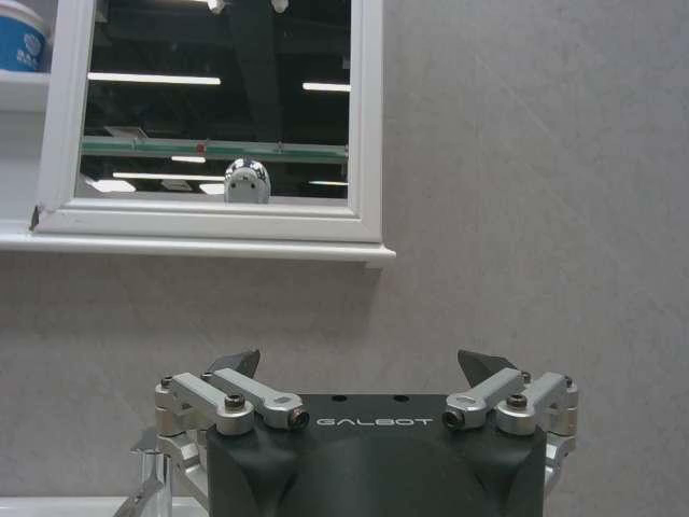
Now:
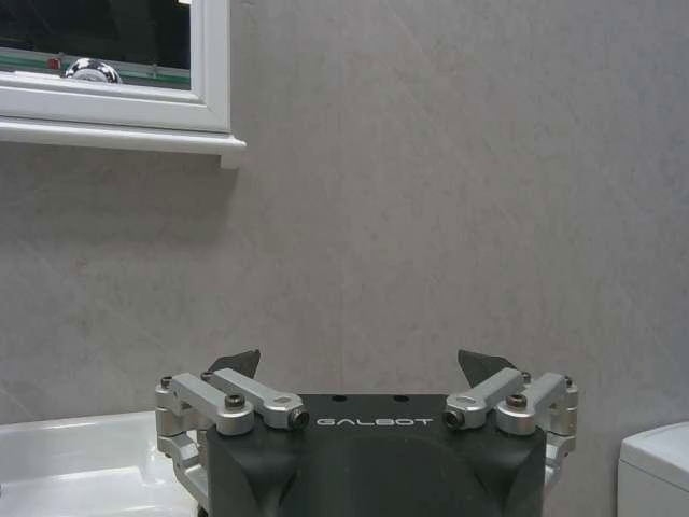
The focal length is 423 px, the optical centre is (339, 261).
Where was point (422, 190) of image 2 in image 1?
[565, 284]
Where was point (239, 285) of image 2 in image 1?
[379, 379]
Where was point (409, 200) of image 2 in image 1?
[551, 295]
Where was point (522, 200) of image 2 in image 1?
[685, 294]
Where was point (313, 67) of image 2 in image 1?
[452, 169]
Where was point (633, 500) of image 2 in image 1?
out of view
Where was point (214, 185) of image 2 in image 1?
[359, 283]
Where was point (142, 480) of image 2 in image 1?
out of view
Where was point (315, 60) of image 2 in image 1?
[454, 163]
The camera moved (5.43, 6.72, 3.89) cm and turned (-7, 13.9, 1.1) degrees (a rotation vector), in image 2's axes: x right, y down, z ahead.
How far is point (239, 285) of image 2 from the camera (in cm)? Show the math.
Match in image 1: (379, 379)
Lens distortion: small
With the camera's turn undone = (379, 379) rotated by (7, -13.9, -1.1) degrees = (278, 325)
Disparity in y = 325 − 285 = 40 px
Pixels from centre = 325 − 261 = 64 px
Depth = (focal length × move down − pixels from centre × move ahead) ÷ disparity = (423 × 6.72 − 64 × 3.89) ÷ 40 = (2842.56 − 248.96) ÷ 40 = 2593.6 ÷ 40 = 64.8 cm
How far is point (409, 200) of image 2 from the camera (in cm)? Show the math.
Match in image 1: (551, 295)
Lens distortion: small
With the camera's turn undone = (551, 295) rotated by (7, -13.9, -1.1) degrees = (434, 240)
Disparity in y = 240 − 200 = 40 px
Pixels from centre = 240 − 261 = -21 px
Depth = (focal length × move down − pixels from centre × move ahead) ÷ disparity = (423 × 6.72 − (-21) × 3.89) ÷ 40 = (2842.56 − (-81.69)) ÷ 40 = 2924.25 ÷ 40 = 73.1 cm
